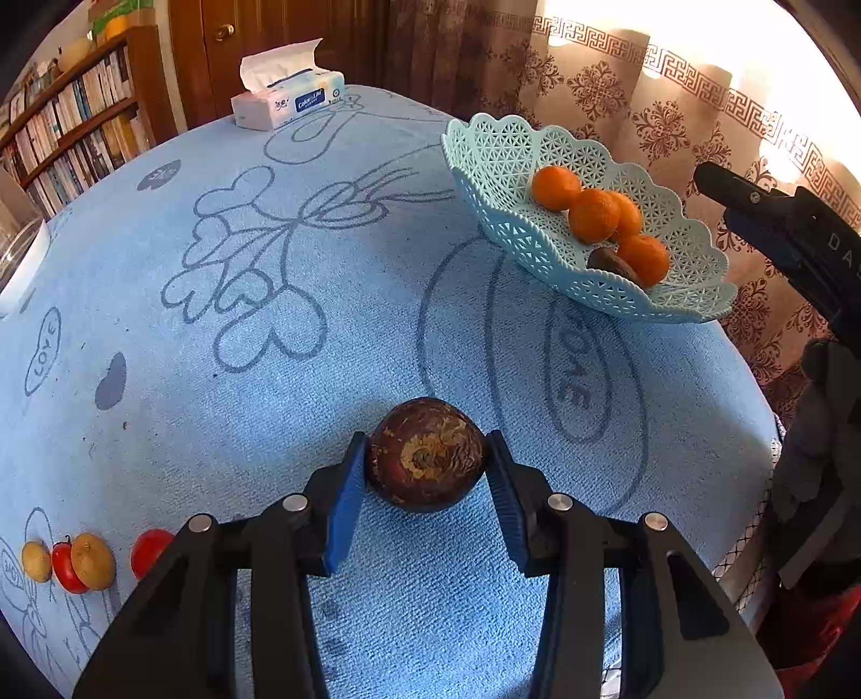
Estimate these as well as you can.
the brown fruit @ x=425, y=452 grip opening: 37 millimetres.
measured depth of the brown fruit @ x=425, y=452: 100 millimetres.
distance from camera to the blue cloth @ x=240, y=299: 164 millimetres.
